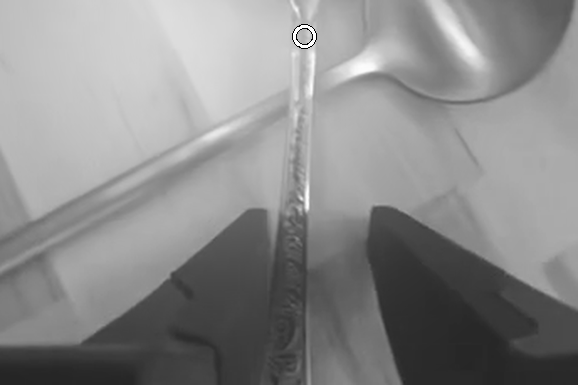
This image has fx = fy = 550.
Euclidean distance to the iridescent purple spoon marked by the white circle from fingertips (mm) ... 39
